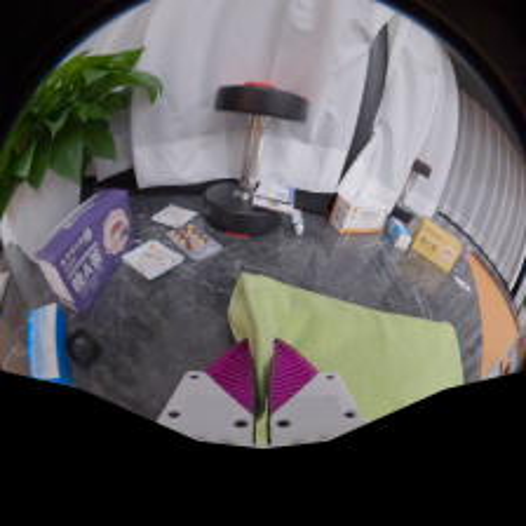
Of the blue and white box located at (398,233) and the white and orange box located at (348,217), the blue and white box is less tall.
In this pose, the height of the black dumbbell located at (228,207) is 0.253 m.
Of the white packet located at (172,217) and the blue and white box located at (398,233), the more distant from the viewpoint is the blue and white box.
